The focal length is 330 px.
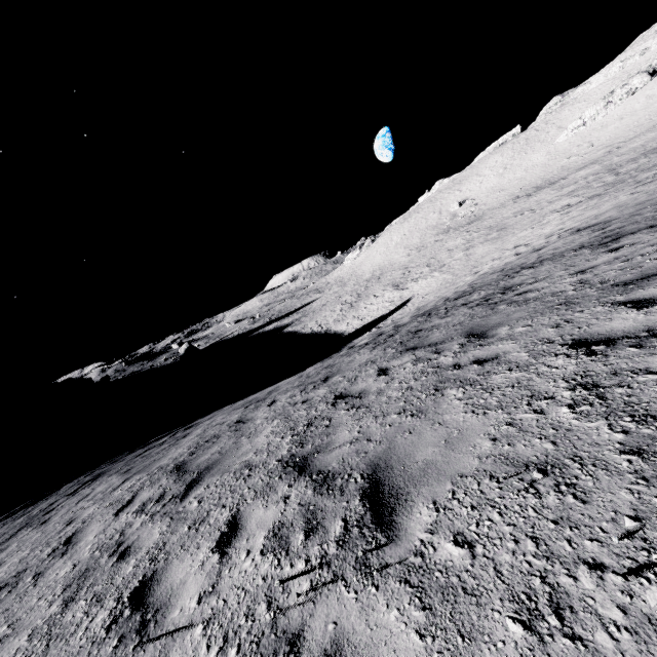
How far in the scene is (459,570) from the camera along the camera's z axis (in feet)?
6.97

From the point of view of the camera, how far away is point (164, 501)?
225 inches

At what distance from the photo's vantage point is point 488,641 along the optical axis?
1.72 meters

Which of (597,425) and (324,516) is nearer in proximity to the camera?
(597,425)

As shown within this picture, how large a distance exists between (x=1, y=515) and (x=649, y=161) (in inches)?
1685

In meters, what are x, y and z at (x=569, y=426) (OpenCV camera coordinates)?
(2.08, 0.85, 2.83)

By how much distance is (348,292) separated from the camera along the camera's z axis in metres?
64.9

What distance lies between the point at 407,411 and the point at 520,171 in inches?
2672

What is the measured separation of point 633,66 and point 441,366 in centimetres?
7861

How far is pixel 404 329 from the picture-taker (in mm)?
11742

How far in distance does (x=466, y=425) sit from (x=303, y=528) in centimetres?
201

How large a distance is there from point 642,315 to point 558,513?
10.3 feet

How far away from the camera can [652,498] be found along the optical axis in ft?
6.39

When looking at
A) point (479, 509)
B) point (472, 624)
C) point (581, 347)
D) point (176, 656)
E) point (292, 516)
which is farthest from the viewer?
point (581, 347)

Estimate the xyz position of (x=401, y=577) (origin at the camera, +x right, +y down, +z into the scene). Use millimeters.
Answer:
(508, 1723, 2273)

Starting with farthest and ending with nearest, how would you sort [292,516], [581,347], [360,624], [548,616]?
[581,347] → [292,516] → [360,624] → [548,616]

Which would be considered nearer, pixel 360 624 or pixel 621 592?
pixel 621 592

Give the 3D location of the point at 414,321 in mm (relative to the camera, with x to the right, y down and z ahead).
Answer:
(3300, -257, 12648)

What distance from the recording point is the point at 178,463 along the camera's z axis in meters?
7.69

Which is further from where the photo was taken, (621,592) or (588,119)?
(588,119)

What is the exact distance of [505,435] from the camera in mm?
3111

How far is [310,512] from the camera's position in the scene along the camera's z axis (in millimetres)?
3430

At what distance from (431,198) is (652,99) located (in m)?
40.7
